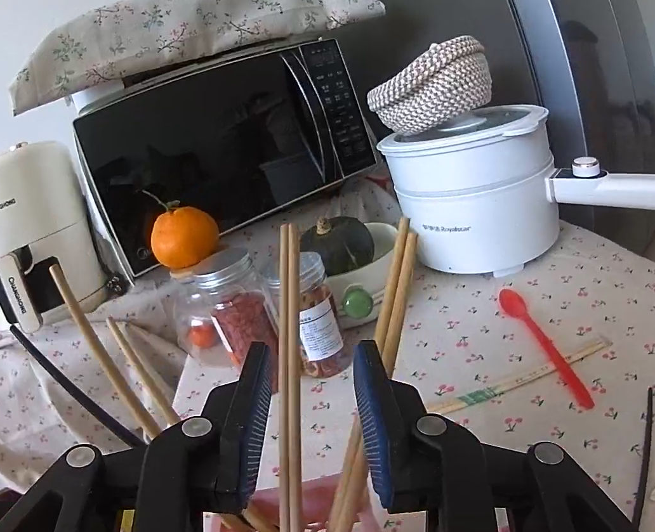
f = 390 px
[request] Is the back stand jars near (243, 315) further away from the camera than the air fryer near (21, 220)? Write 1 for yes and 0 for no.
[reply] 0
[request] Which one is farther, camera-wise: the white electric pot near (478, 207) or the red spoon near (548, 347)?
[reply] white electric pot
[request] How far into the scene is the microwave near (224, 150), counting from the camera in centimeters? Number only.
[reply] 53.7
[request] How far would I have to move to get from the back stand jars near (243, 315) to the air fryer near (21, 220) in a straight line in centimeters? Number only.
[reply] 39.8
